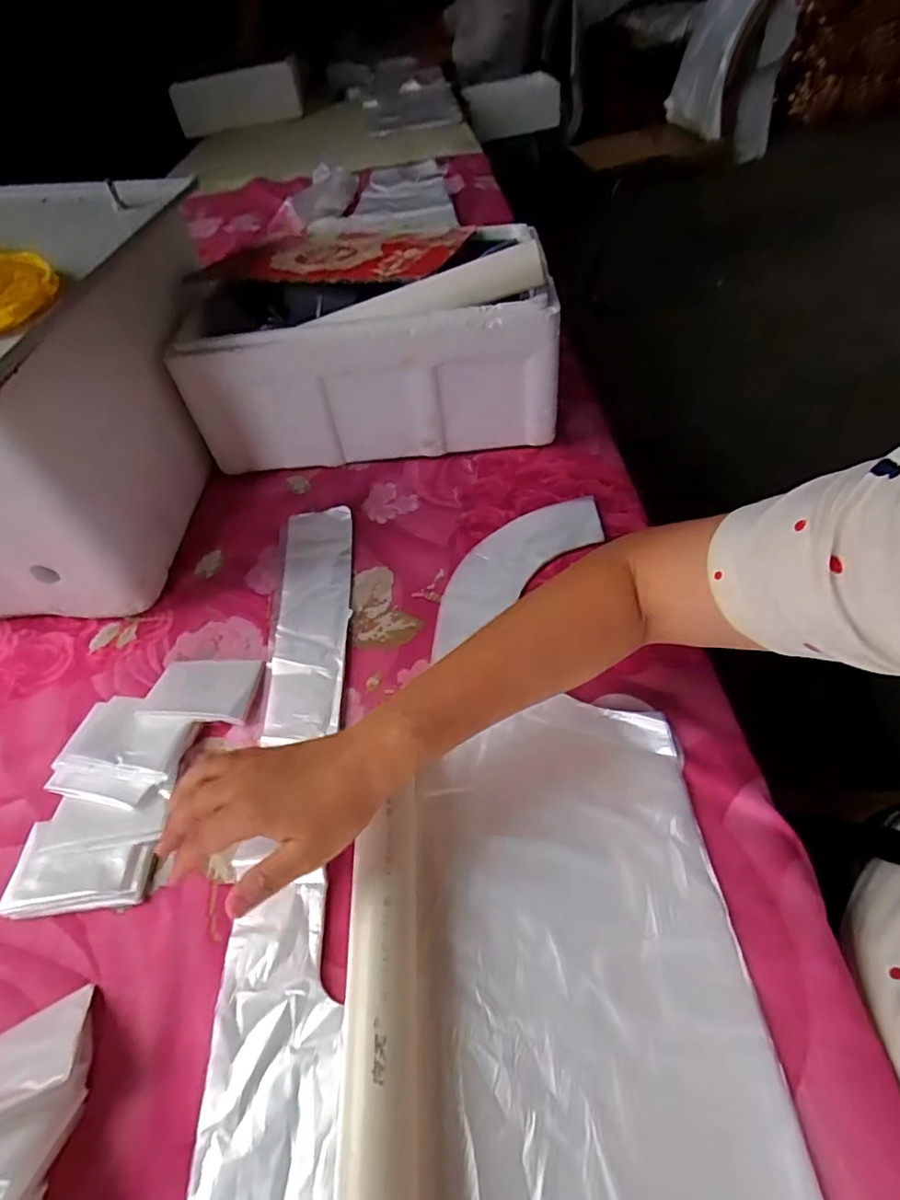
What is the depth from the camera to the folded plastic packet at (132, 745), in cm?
44.8
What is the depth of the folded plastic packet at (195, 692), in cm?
48.5
